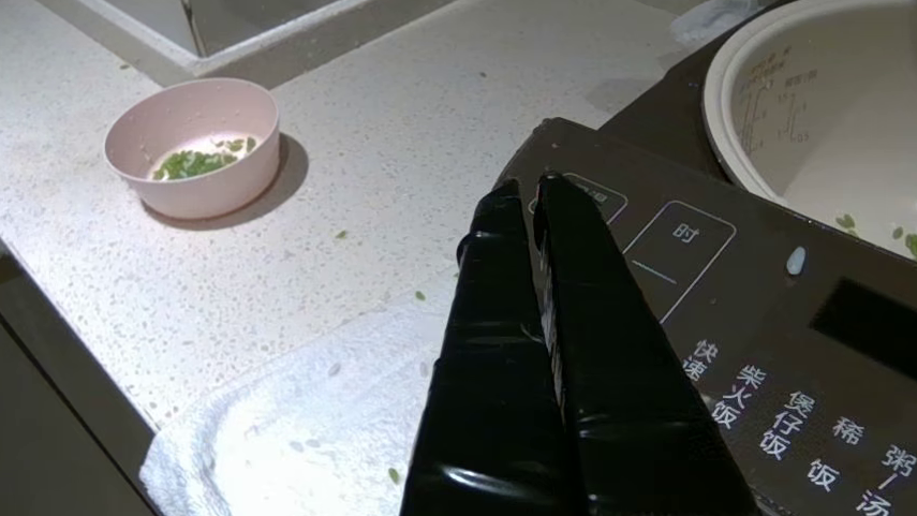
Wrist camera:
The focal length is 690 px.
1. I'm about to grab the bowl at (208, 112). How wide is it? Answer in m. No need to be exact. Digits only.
0.11
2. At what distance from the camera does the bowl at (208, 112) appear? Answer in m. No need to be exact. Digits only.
0.52
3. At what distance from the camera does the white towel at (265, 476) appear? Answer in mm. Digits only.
329
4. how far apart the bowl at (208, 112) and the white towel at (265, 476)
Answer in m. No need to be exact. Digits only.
0.30
